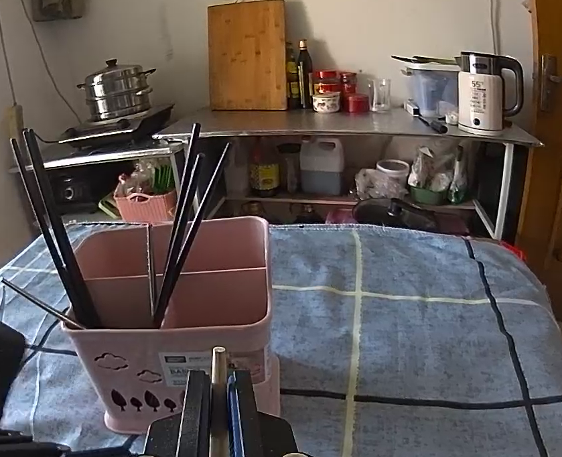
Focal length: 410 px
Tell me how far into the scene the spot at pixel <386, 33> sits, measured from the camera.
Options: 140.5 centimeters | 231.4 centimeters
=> 140.5 centimeters
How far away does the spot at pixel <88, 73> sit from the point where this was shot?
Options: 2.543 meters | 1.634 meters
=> 1.634 meters
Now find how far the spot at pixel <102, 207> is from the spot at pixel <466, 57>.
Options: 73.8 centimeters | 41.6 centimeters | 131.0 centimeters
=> 131.0 centimeters
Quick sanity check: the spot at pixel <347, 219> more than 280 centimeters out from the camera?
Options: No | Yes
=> No
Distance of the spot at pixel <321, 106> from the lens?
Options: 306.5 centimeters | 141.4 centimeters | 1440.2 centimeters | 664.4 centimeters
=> 141.4 centimeters
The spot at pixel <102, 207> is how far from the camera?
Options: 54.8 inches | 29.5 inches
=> 54.8 inches
